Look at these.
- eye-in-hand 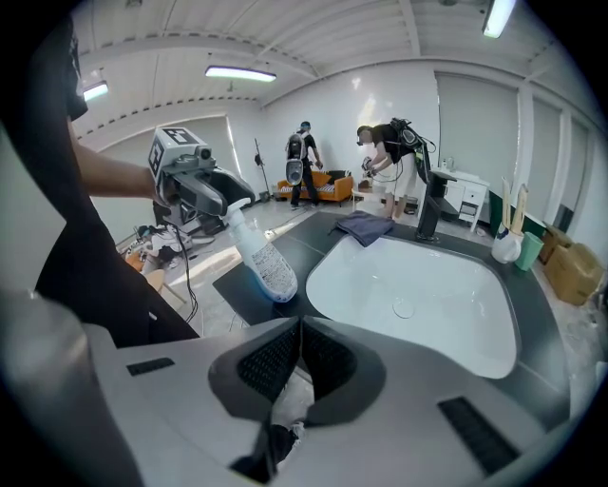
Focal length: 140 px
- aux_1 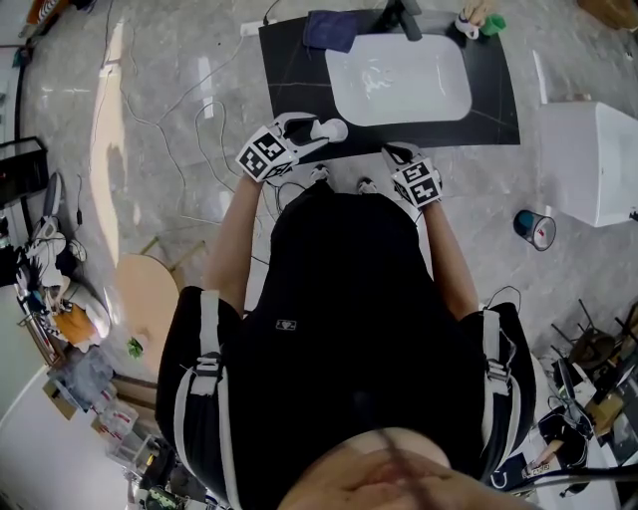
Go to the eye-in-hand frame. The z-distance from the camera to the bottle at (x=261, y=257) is 0.205 meters.
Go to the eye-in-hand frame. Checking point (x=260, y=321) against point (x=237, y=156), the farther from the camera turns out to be point (x=237, y=156).
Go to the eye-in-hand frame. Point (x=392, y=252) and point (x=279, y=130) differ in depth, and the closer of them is point (x=392, y=252).
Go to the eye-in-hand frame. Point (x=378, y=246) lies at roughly 0.369 meters from the camera.
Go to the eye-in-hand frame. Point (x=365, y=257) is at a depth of 0.361 meters.
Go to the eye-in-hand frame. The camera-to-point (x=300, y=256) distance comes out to 0.352 meters.
